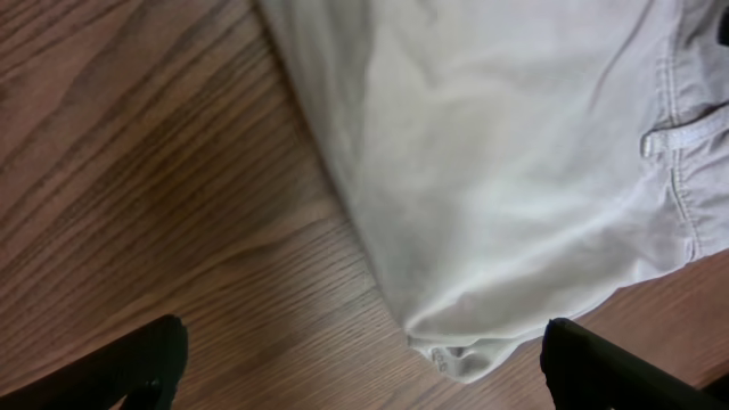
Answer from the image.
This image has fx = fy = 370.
### hey which is further back, the spot at pixel x=434, y=234 or the spot at pixel x=256, y=63
the spot at pixel x=434, y=234

### I wonder if the spot at pixel x=164, y=336 is further away from the camera than the spot at pixel x=281, y=180. True or false?
false

### I'd like the distance from the camera to the spot at pixel x=653, y=155. Roughly is fine. Write numbers in words.
twenty-four centimetres

### Depth estimate for the spot at pixel x=597, y=18, please. Roughly is fine. Write numbers in words.
twenty centimetres

### how far away is the spot at pixel x=608, y=125 from the camera in this shot
Roughly is fine. Write numbers in words.
twenty-three centimetres

